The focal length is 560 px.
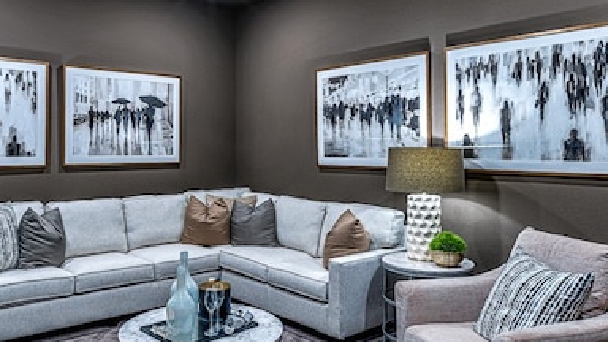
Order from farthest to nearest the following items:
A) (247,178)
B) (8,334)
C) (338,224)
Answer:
(247,178), (338,224), (8,334)

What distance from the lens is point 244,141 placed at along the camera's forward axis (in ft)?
19.8

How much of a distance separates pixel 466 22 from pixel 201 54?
2.78m

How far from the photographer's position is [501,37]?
394cm

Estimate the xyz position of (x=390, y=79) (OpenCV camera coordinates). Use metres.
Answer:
(0.68, -0.73, 4.64)

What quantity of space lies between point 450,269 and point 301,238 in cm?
147

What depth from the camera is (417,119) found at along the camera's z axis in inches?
175

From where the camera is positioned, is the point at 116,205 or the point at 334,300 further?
the point at 116,205

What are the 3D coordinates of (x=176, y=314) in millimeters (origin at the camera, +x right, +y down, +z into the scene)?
(-602, 675, 2589)

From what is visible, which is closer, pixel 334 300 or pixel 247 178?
pixel 334 300

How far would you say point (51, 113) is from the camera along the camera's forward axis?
4.73 m

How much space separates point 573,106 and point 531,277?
1380 mm

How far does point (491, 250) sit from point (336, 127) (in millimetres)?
1761

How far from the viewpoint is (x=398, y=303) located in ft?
9.89

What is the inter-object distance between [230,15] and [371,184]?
2.56m

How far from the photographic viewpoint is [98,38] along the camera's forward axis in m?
5.05

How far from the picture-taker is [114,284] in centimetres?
407

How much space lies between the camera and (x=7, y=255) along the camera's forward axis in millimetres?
3780

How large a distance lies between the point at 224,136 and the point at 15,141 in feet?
7.09

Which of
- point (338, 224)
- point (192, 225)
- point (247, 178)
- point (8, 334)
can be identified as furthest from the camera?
point (247, 178)

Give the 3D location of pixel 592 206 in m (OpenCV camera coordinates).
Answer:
(1.72, 0.22, 3.50)

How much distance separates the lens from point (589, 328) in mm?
2352
